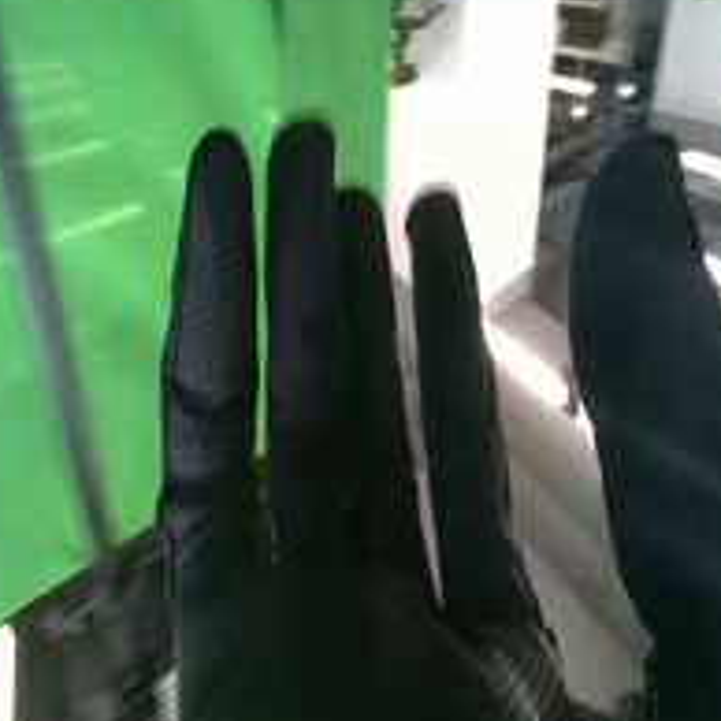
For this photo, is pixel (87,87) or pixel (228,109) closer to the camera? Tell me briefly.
Should be pixel (87,87).
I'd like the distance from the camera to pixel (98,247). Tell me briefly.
104.7 cm from the camera.
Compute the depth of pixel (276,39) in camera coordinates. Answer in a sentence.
The depth is 110.9 cm.
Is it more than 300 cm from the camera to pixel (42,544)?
No
